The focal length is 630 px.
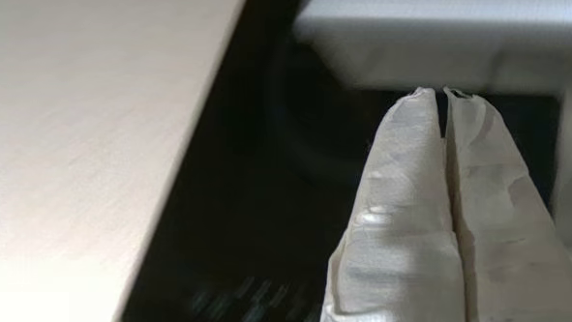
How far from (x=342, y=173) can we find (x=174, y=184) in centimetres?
15.3

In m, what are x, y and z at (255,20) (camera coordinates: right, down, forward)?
(-0.025, -0.126, 0.568)

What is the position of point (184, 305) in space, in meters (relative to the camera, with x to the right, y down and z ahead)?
(-0.074, 0.108, 0.490)

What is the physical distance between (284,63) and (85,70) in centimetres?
23.1

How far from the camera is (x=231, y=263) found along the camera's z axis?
48.2cm

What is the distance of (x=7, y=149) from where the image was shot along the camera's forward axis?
663 mm

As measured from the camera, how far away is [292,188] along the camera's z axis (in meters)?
0.480

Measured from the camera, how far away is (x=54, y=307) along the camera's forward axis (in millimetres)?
556

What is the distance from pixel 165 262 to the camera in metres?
0.514

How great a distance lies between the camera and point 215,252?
0.493 m

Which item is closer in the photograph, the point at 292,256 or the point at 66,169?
the point at 292,256

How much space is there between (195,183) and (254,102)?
0.082 m

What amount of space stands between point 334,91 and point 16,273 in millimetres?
327

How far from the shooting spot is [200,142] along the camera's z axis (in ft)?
1.784

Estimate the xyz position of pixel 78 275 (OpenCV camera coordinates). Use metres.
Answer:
(-0.170, 0.095, 0.556)

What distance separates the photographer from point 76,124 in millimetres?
630

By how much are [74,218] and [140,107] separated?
0.113 m

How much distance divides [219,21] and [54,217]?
0.230m

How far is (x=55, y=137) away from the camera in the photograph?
0.636 meters
